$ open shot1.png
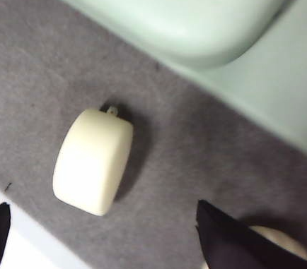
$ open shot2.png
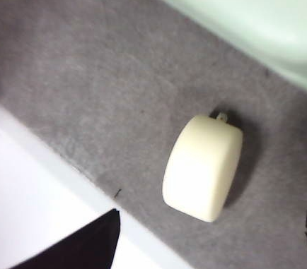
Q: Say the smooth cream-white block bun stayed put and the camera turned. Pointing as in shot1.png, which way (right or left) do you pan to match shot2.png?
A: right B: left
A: B: left
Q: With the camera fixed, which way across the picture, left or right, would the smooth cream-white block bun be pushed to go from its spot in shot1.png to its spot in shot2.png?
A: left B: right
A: B: right
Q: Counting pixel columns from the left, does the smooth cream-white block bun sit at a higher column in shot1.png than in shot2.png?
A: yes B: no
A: B: no
